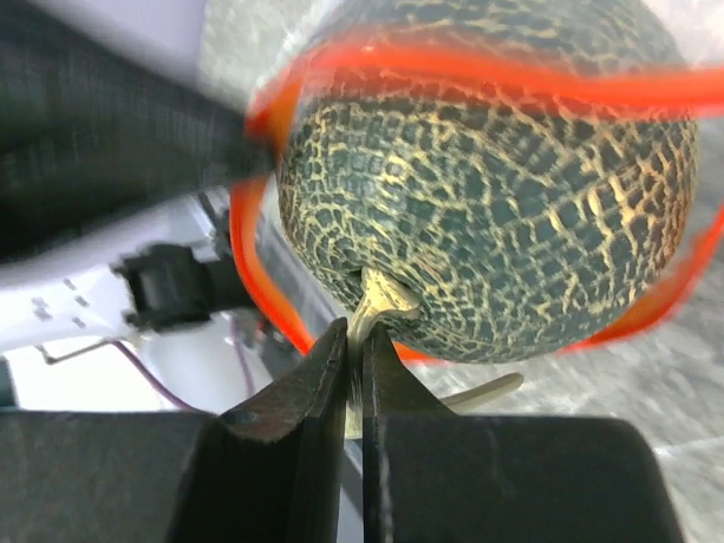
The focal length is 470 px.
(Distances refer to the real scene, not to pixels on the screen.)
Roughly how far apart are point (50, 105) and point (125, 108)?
1.4 cm

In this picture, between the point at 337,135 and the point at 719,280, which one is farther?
the point at 719,280

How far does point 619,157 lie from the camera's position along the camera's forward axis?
0.312ft

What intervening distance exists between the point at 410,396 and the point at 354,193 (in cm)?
4.7

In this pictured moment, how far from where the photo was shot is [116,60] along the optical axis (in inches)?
3.94

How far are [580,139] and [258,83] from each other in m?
0.464

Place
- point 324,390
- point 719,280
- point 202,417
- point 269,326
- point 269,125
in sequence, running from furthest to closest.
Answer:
point 269,326, point 719,280, point 269,125, point 324,390, point 202,417

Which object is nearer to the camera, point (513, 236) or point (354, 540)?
point (513, 236)

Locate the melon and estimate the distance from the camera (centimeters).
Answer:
(495, 193), 9.8 centimeters

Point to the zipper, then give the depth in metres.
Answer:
(483,65), 0.093 metres

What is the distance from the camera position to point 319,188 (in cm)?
10.9

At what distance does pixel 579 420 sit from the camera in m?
0.033

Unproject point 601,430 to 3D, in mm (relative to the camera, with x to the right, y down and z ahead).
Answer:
(17, 11, 33)

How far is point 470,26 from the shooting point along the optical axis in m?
0.094

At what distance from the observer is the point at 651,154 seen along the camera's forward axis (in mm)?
96

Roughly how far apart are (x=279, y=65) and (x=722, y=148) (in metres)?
0.385

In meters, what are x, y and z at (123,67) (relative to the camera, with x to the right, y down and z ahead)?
(-0.051, -0.044, 0.100)

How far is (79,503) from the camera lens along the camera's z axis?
3.1cm

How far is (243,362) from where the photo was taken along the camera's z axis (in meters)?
0.612
